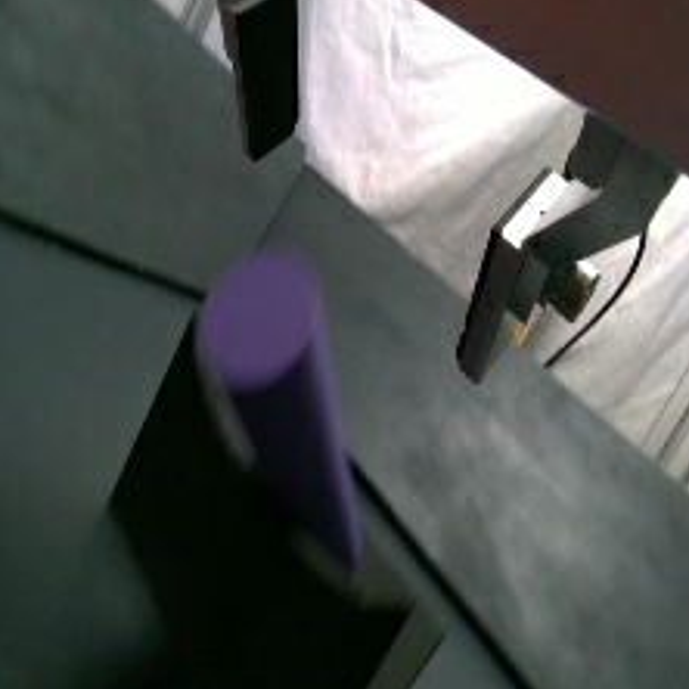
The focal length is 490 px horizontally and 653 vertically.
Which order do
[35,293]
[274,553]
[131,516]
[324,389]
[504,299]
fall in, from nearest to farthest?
[504,299] → [324,389] → [274,553] → [131,516] → [35,293]

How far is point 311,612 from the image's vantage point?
0.506 feet

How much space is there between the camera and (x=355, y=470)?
1.335ft

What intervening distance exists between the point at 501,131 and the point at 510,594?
0.423m

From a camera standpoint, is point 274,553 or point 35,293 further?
point 35,293

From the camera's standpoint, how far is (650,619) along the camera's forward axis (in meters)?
0.349

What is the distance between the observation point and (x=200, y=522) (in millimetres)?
182

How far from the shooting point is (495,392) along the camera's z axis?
0.450 meters

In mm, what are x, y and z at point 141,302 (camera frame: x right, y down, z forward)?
(-163, -25, 385)

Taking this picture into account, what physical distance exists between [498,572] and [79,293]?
13.16 inches

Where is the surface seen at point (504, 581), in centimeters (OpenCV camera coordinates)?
(11.6, 13.0, 35.9)

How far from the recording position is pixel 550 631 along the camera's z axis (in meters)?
0.342

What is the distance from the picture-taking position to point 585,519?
38.7 centimetres

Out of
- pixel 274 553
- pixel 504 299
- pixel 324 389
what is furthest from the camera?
pixel 274 553

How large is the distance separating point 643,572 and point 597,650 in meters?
0.065

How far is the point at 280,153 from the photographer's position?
603 mm

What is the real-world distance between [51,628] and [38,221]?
26.3 centimetres

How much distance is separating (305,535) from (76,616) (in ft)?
0.260

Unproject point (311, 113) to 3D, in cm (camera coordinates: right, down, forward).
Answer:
(-5.1, -27.3, 75.3)

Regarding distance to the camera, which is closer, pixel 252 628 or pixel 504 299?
pixel 504 299

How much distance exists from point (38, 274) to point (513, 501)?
1.205 feet

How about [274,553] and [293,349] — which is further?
[274,553]

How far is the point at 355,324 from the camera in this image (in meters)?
0.490
